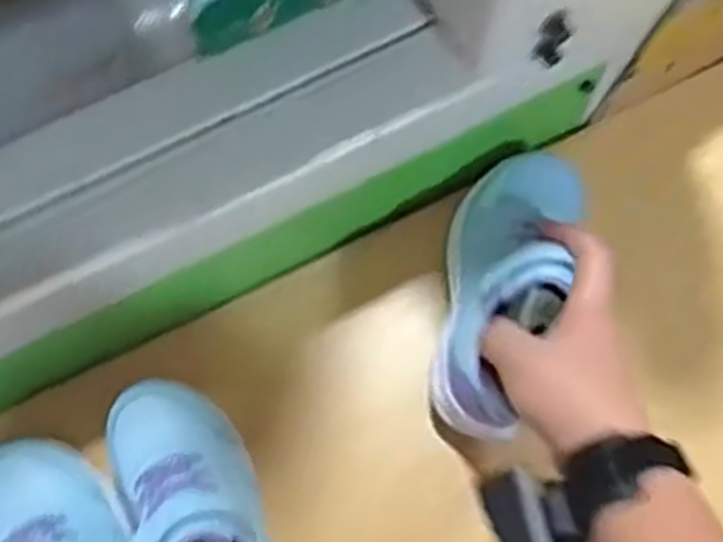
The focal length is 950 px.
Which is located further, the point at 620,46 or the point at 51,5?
the point at 620,46

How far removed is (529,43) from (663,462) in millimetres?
233

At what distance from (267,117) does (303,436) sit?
20.6 centimetres

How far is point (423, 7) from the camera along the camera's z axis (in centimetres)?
55.3

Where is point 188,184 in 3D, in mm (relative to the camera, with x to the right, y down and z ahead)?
(-101, -50, 553)

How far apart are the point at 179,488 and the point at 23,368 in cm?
14.6

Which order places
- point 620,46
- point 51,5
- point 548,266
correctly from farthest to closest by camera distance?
point 620,46 > point 548,266 > point 51,5

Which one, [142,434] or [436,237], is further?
[436,237]

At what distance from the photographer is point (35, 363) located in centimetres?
59.9

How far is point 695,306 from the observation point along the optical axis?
25.44 inches

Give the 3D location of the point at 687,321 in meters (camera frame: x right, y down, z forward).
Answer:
(0.219, 0.034, 0.646)

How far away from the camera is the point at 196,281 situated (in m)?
0.617

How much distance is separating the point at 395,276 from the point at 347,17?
0.568ft

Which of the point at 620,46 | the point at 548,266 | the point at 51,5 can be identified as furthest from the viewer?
the point at 620,46

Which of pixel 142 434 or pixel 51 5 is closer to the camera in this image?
pixel 51 5

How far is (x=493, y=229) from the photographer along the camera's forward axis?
601 mm

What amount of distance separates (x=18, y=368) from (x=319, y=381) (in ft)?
0.633

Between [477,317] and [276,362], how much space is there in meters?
0.145

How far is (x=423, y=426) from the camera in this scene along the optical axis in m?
0.610

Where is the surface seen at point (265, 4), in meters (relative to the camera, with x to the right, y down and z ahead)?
(-0.045, -0.123, 0.444)

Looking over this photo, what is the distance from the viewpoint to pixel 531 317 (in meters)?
0.538

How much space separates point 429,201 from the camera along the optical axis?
0.634 metres

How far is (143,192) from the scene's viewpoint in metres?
0.546
